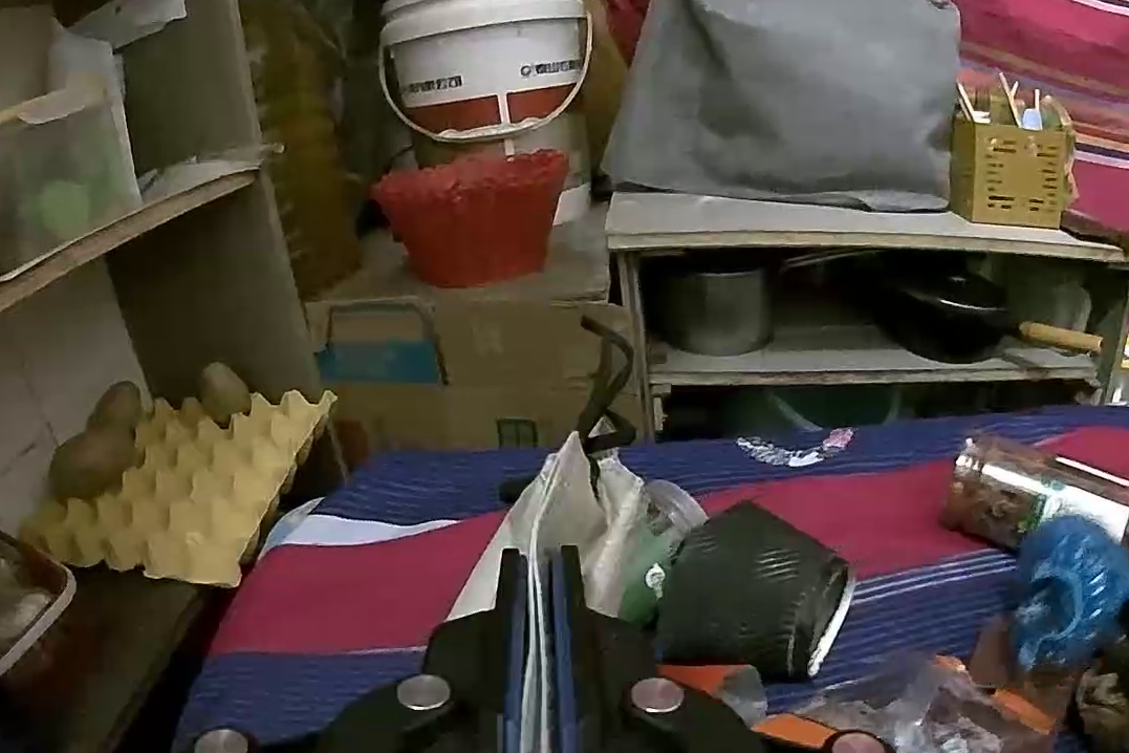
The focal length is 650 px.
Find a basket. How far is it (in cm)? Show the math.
Location: (471, 222)
Edge pixels: (396, 236), (557, 202)
Size in pixels = √((557 - 396)² + (236 - 202)²) = 165 px
True size ≈ 18.6 cm
Depth = focal length · true size / size in pixels = 650 · 18.6 / 165 = 73.3 cm
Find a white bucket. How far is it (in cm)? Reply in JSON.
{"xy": [487, 51], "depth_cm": 75.8}
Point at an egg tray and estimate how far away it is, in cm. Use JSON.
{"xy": [191, 511], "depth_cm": 53.0}
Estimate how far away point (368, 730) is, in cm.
6.9
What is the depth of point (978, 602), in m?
0.271
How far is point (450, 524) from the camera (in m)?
0.375
